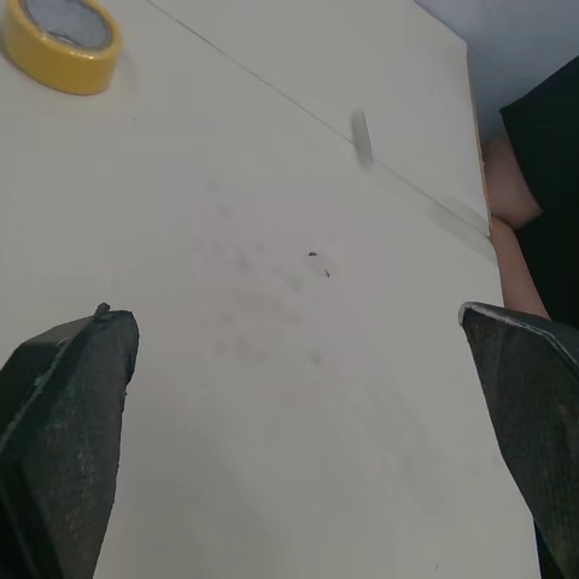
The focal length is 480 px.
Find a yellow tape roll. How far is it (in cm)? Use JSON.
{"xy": [64, 42], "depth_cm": 19.6}
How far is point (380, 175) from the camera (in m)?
0.331
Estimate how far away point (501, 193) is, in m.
0.526
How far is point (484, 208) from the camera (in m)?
0.411
